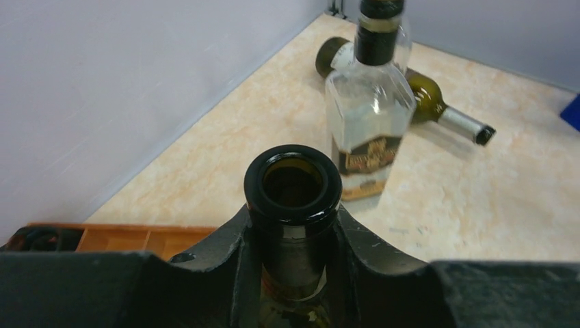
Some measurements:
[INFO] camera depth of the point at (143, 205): 434mm
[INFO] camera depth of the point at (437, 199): 397mm
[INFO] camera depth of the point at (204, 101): 535mm
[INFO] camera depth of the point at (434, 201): 396mm
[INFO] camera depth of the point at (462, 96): 495mm
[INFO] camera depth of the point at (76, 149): 392mm
